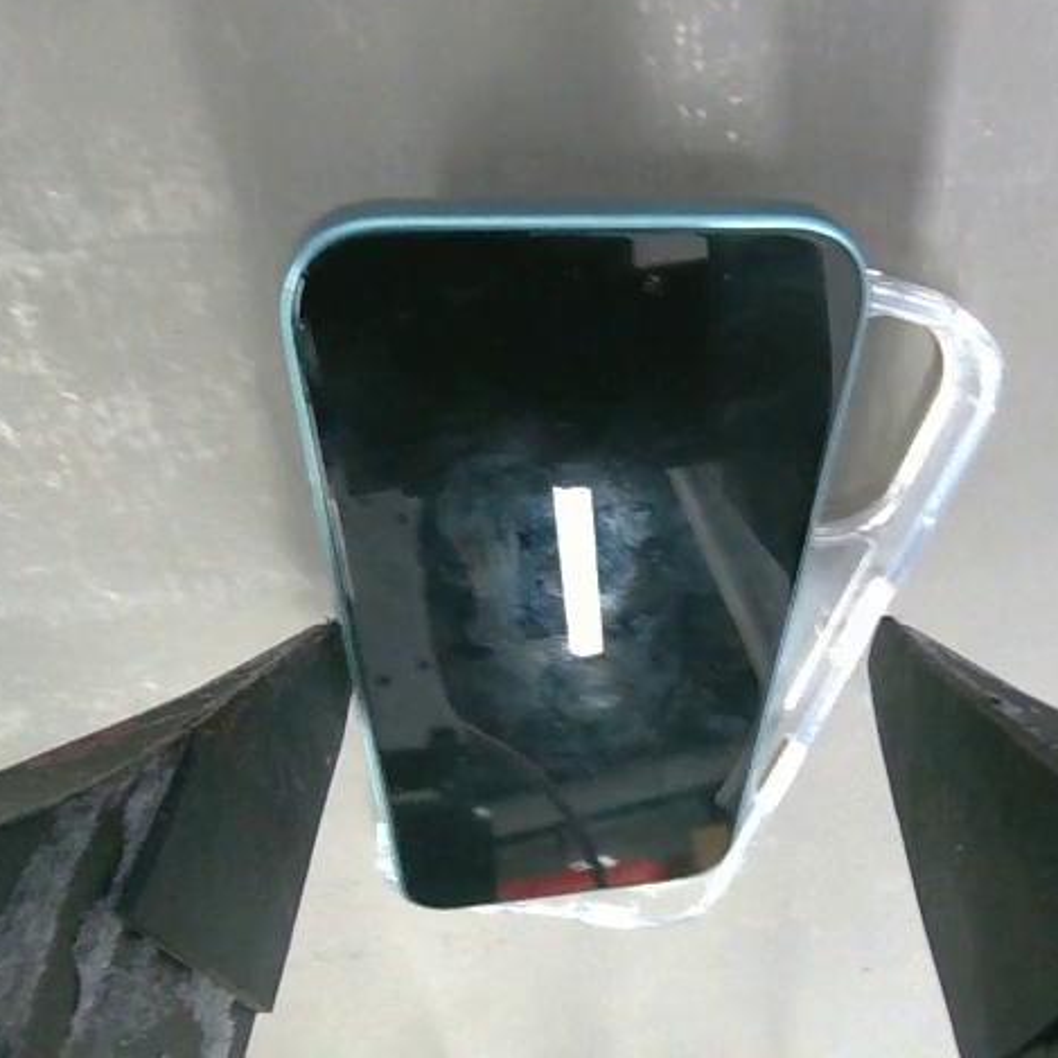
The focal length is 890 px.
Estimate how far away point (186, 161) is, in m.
0.116
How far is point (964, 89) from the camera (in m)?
0.119
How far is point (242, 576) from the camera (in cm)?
15.3
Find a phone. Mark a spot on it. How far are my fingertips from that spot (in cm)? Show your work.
Where the fingertips would meet: at (611, 644), depth ≈ 14.9 cm
Phone: at (571, 409), depth ≈ 11.5 cm
Forward = object depth - fingertip depth = 11.5 - 14.9 = -3.4 cm
Right of the fingertips ≈ -0.4 cm
Down from the fingertips ≈ -3.5 cm
Total distance = √(forward² + right² + down²) = √((-3.4)² + (-0.4)² + (-3.5)²) = 4.9 cm
